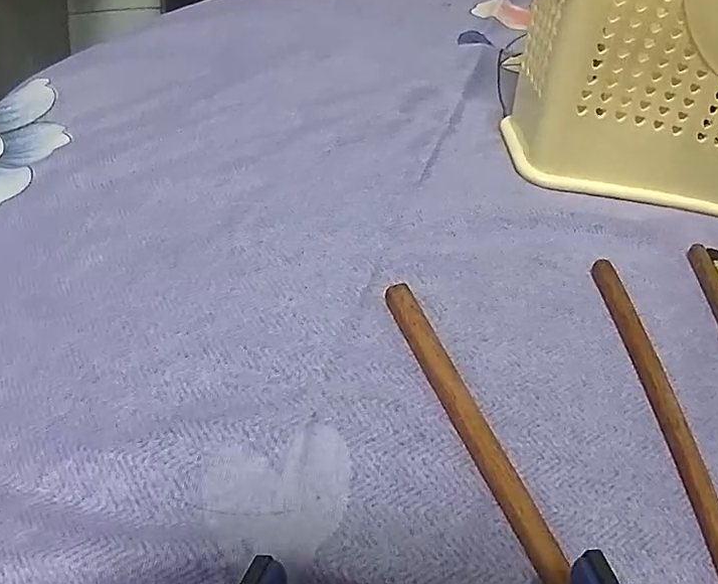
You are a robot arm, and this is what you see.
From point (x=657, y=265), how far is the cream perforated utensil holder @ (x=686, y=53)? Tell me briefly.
That's roughly 88 mm.
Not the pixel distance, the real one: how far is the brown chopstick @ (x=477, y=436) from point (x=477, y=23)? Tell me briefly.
I'd say 353 mm.
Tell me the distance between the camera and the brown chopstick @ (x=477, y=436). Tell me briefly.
It's about 151 mm away.
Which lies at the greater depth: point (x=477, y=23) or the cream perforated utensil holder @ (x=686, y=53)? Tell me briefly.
Point (x=477, y=23), by depth.
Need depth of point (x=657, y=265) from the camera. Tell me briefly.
That's 217 mm.
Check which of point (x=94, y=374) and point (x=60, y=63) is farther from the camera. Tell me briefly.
Point (x=60, y=63) is further.
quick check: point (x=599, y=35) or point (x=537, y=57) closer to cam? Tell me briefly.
Point (x=599, y=35) is nearer the lens.
